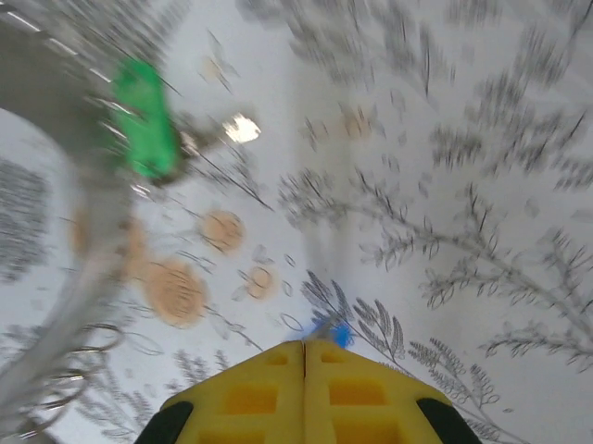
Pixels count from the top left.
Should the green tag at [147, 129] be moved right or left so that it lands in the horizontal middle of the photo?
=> Right
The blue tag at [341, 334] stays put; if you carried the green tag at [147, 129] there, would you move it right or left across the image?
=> Right
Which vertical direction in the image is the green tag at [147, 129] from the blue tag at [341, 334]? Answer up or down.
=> Up
